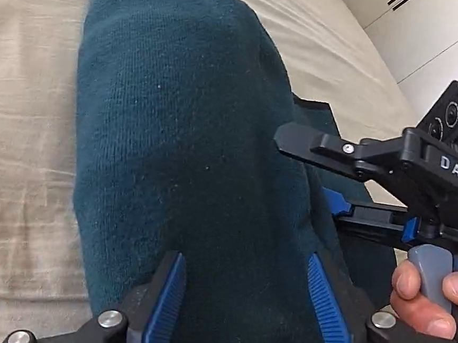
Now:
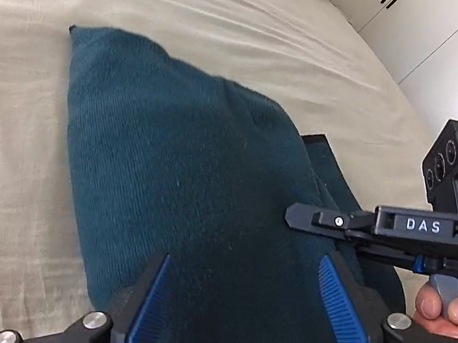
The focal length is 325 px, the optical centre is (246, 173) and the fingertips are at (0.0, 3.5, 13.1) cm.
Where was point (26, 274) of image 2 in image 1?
[30, 180]
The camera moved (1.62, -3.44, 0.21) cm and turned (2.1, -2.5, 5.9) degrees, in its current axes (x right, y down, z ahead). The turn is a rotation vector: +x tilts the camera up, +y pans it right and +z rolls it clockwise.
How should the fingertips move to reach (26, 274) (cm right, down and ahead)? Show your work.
Match in image 1: (30, 180)
Lens distortion: too large to triangulate
Depth by eye ≈ 13.8 cm
Right of the camera ≈ -11.7 cm
Down from the camera ≈ 5.4 cm
Offset = (right, down, depth) − fingertips = (-11.7, 5.4, 13.8) − (0.0, 3.5, 13.1) = (-11.7, 1.9, 0.7) cm
If I closed now, would that point be between the fingertips? no
